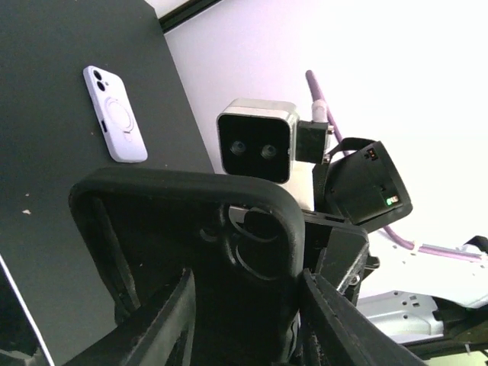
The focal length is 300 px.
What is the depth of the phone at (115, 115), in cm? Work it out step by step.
Actual span ≈ 15.1 cm
Edge pixels: (99, 68), (131, 162)
Span in the image = √((131 − 99)² + (162 − 68)²) = 99 px
Depth = focal length × actual span / span in the image = 300 × 15.1 / 99 = 45.8 cm
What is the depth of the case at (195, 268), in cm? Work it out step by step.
Actual span ≈ 6.9 cm
Edge pixels: (94, 260), (298, 277)
Span in the image = √((298 − 94)² + (277 − 260)²) = 205 px
Depth = focal length × actual span / span in the image = 300 × 6.9 / 205 = 10.1 cm
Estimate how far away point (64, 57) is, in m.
0.406
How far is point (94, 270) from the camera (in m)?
0.335
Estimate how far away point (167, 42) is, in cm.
83.2
